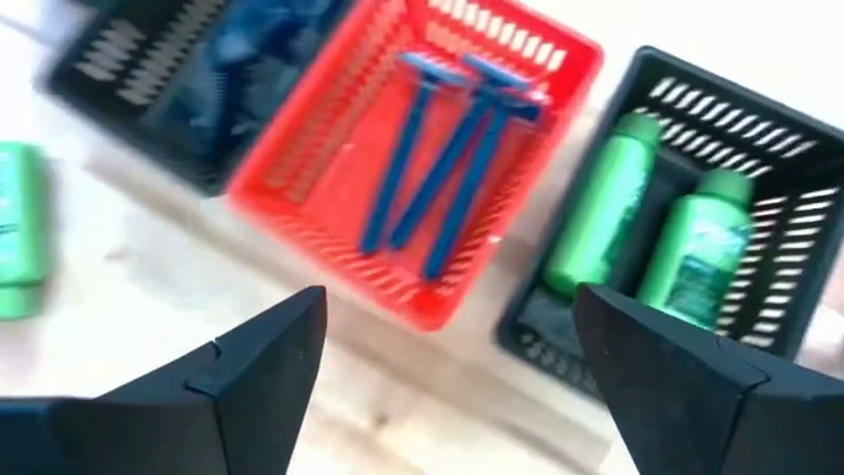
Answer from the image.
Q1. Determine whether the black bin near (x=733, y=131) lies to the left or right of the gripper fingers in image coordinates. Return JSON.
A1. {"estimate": "right"}

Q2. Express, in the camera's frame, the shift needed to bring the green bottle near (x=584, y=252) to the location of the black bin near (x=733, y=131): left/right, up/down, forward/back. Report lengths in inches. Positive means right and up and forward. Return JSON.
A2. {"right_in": 3.1, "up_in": 2.3, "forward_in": 0.5}

